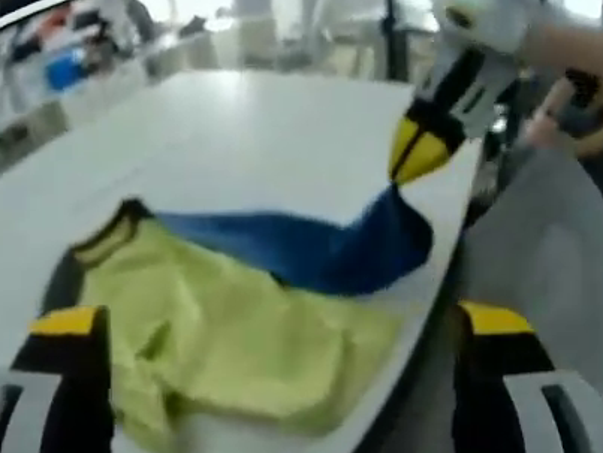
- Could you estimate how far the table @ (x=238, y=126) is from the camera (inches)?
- 26.3 inches.
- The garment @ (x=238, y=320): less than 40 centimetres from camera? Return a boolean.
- True
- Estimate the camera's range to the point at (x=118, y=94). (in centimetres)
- 204.5 centimetres.
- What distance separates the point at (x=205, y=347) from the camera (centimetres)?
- 28.5 centimetres.
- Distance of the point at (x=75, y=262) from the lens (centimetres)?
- 37.8 centimetres.
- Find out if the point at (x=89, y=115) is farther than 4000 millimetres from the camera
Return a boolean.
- False
